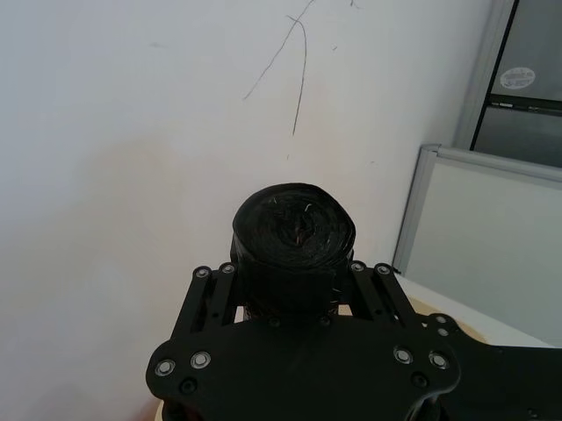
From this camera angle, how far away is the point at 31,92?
179mm

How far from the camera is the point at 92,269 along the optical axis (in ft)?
0.854

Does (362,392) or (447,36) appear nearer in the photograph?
(362,392)

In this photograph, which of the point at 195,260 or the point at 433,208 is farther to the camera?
the point at 433,208

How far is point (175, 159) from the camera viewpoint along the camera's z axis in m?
0.267

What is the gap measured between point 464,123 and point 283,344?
0.986 metres

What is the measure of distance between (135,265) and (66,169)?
0.107m

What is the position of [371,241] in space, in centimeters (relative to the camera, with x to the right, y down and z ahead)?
(17.6, 7.3, 69.0)

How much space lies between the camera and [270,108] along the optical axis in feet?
1.066

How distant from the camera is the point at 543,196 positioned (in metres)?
0.648

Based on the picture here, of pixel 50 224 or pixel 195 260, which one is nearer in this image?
pixel 50 224

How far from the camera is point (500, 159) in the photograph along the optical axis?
0.670 metres

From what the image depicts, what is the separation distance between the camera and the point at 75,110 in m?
0.199

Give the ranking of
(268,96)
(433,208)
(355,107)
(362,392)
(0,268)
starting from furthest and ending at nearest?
(433,208) → (355,107) → (268,96) → (0,268) → (362,392)

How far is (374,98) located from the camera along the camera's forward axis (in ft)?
1.593

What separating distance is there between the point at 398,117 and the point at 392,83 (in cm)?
8.1

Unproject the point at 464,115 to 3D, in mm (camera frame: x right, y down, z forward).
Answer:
(489, -242, 925)

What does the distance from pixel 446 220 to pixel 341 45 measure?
1.755ft

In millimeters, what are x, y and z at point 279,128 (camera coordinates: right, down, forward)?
(-3, -77, 347)

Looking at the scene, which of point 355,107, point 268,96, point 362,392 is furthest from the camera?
point 355,107

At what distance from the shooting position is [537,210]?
0.660 m

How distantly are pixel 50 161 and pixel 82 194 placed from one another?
1.22 inches

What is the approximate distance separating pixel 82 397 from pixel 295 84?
33.6cm
